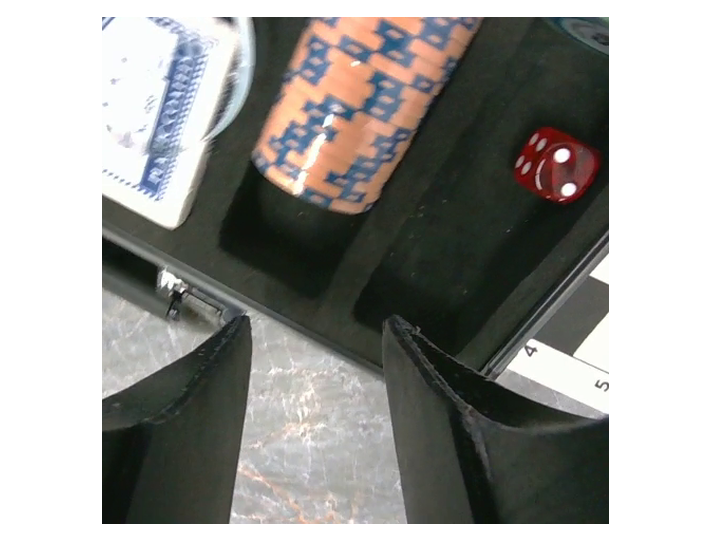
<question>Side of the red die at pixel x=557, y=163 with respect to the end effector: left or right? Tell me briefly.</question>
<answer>Going by the photo, right.</answer>
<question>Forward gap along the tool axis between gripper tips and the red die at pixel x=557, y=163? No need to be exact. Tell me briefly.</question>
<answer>Looks like 1 inch.</answer>
